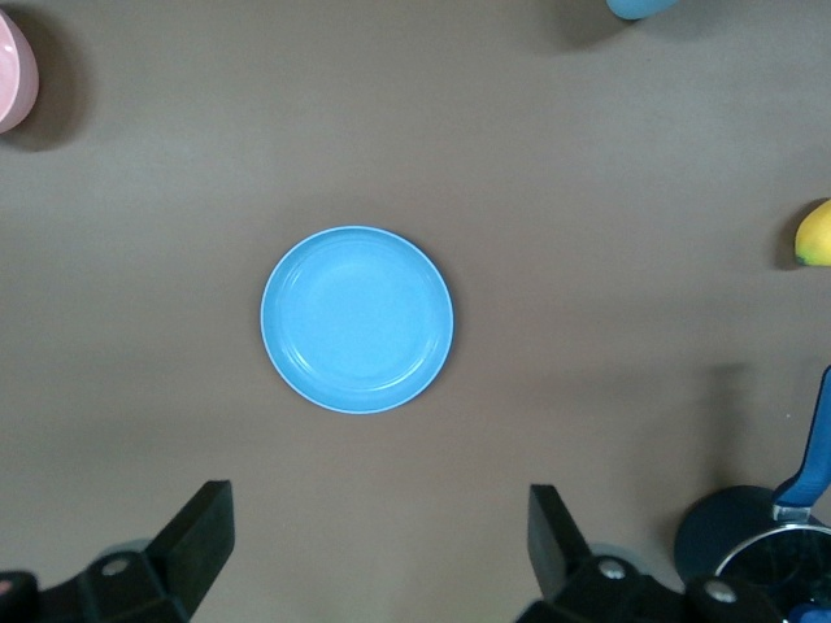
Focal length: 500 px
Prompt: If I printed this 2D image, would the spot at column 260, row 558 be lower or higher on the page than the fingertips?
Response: lower

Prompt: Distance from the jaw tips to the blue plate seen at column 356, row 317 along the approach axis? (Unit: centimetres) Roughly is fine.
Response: 38

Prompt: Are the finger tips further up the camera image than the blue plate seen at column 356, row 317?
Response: no

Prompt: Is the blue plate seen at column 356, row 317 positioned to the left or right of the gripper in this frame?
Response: left

